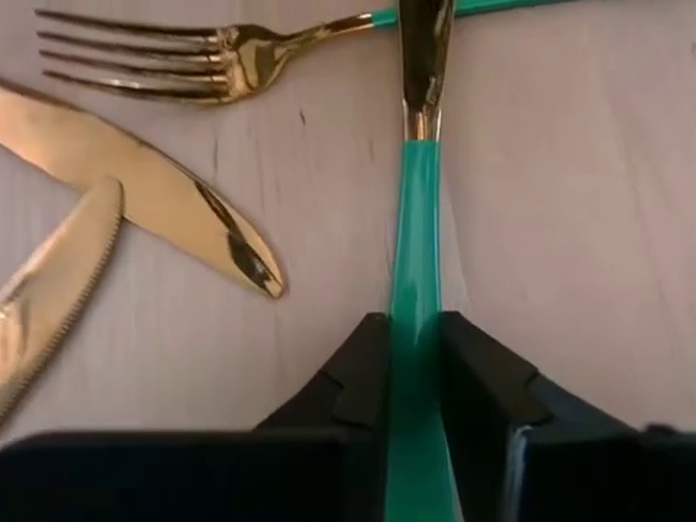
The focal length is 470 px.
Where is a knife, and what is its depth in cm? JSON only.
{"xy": [73, 144], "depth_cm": 11.2}
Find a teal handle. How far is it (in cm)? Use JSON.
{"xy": [421, 487], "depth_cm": 9.4}
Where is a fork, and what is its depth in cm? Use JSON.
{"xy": [221, 64], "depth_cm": 11.3}
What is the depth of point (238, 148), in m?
0.11
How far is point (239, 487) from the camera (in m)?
0.04
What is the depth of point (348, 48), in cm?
11.4
